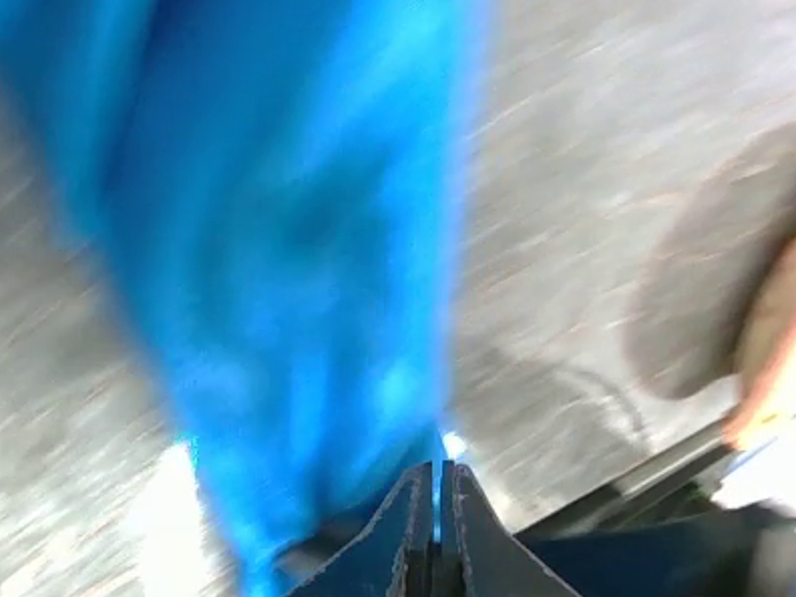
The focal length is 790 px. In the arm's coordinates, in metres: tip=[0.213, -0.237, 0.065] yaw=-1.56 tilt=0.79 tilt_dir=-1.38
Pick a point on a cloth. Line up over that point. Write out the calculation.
Cloth: pixel (135, 53)
Where the gripper would land: (265, 349)
Gap right in the picture ~ -0.014 m
Gap up in the picture ~ 0.071 m
Picture right, in the arm's axes = (cos(yaw), sin(yaw)) = (cos(-1.56), sin(-1.56)) = (0.011, -1.000)
Picture up, in the arm's axes = (-sin(yaw), cos(yaw)) = (1.000, 0.011)
Move = gap right * picture right + gap up * picture up = -0.014 * (0.011, -1.000) + 0.071 * (1.000, 0.011) = (0.071, 0.015) m
New position = tip + move = (0.213, -0.237) + (0.071, 0.015) = (0.284, -0.222) m
Length of the move = sqrt(0.071**2 + 0.015**2) = 0.073 m
Lined up before the move (within 0.02 m)? 0.073 >= 0.02, so no
